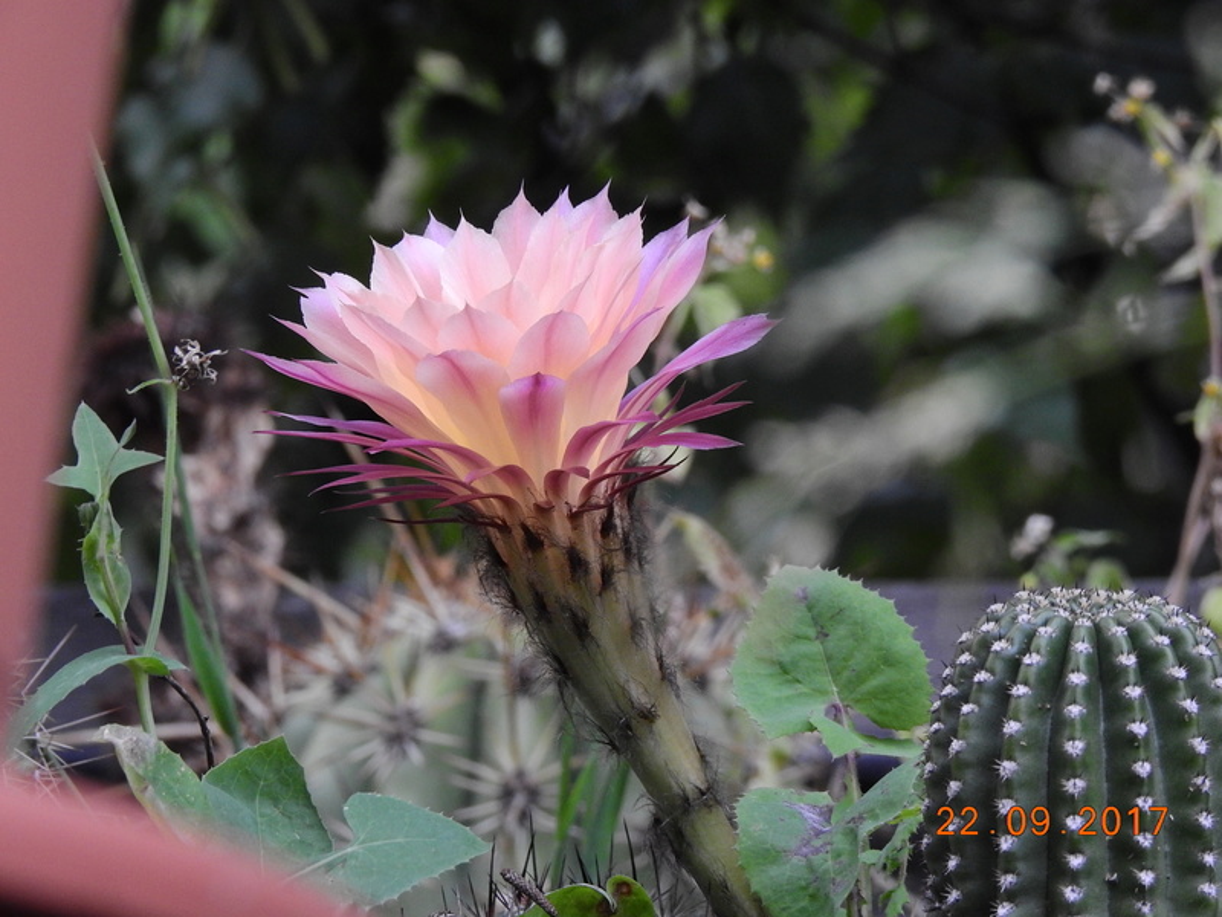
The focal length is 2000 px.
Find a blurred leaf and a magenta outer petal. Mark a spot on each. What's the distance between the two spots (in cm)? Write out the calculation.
Blurred leaf: at (80, 679), depth ≈ 38.6 cm
Magenta outer petal: at (355, 390), depth ≈ 38.1 cm
Gap in the image plane ≈ 7.7 cm
Depth gap = 38.6 - 38.1 = 0.5 cm
Distance = sqrt(gap in the image plane^2 + depth gap^2) = sqrt(7.7^2 + 0.5^2) = 7.7 cm
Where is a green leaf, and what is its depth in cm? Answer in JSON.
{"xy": [828, 656], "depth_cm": 45.2}
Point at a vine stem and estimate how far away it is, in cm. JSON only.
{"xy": [171, 427], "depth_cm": 42.8}
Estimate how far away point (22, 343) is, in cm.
25.7
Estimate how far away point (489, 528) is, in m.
0.409
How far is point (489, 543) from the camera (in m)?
0.413
